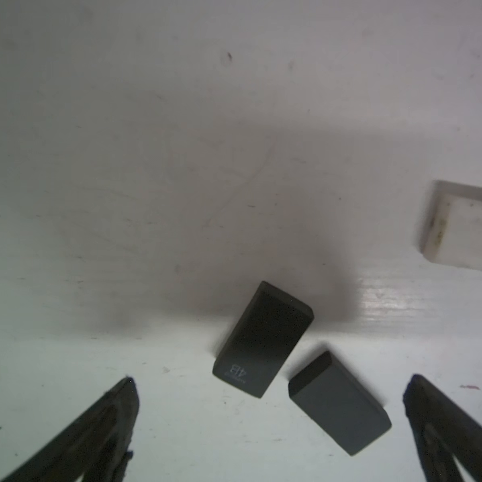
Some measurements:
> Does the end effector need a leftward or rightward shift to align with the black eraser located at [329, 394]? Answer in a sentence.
In the photo, the black eraser located at [329, 394] is found to the right of the gripper.
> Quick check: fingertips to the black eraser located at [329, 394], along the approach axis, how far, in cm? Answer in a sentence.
The black eraser located at [329, 394] lies ahead of the gripper tips, along the gripper axis, by 1.6 cm.
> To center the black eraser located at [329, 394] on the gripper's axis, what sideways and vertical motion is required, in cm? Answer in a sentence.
The sideways and vertical offset from the gripper's axis to the black eraser located at [329, 394] is 2.5 cm right and 2.4 cm down.
